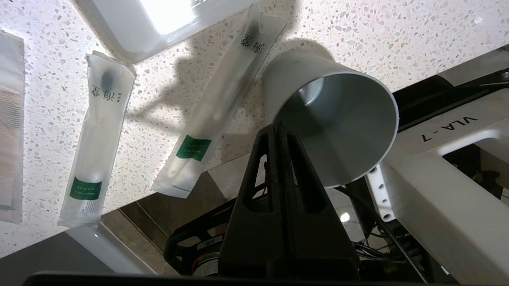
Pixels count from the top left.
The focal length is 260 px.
* **farther item, the green label at column 193, row 148 vs the pale grey cup at column 333, row 103:** The green label.
* **the green label at column 193, row 148 grasp width:** 0.026 meters.
* **range the green label at column 193, row 148 to the pale grey cup at column 333, row 103:** 0.140 meters.
